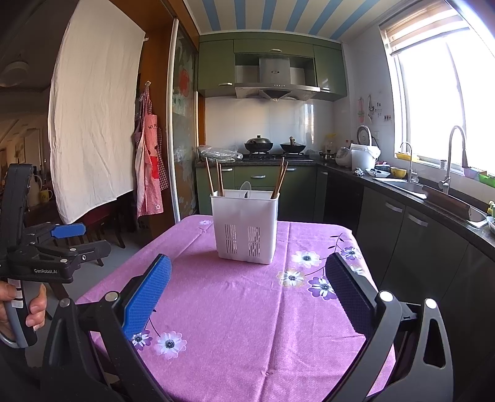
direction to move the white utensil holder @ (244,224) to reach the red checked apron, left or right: left
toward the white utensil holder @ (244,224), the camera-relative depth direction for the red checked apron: closer
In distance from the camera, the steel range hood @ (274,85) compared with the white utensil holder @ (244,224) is farther.
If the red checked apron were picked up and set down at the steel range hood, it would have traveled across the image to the right.
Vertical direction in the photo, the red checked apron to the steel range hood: up.
